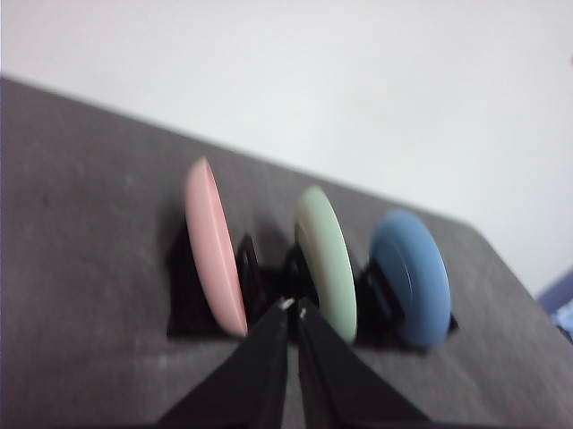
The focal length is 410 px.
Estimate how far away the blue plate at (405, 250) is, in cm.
52.5
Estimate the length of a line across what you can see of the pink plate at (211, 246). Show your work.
Real size ≈ 17.2 cm
Edges: (194, 164), (230, 333)
Size in pixels = √((230 − 194)² + (333 − 164)²) = 173 px
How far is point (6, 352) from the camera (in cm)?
35.0
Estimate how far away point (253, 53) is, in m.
0.715
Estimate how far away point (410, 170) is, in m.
0.978
